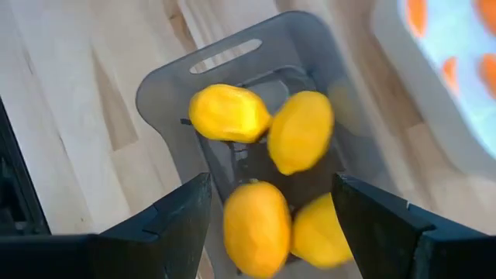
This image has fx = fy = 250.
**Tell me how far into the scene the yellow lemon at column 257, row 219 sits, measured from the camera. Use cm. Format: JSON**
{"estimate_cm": 18.5}

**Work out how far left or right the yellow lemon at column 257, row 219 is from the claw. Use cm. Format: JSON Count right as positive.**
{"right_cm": -0.7}

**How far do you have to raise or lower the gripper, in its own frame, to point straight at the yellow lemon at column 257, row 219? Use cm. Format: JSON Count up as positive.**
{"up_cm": -6.4}

